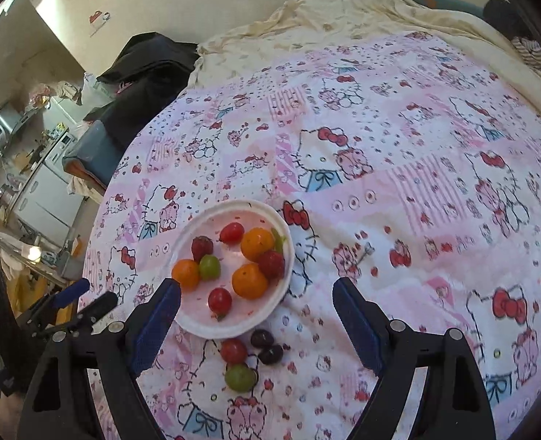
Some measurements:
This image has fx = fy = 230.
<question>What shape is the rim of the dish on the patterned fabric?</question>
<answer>Round</answer>
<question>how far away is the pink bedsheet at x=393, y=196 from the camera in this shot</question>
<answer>0.244 m</answer>
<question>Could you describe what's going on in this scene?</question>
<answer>A white dish holding small red, orange and green fruit-like items sits on a pale fabric printed with flowers and butterflies, with a few more items lying beside it. Black gripper fingers reach in from the bottom of the view. Some cluttered belongings are visible at the upper left.</answer>
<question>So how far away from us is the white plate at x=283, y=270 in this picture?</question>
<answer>0.247 m</answer>
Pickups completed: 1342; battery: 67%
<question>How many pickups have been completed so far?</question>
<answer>So far, 1342 pickups have been completed.</answer>
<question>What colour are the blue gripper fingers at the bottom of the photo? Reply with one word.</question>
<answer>Black</answer>
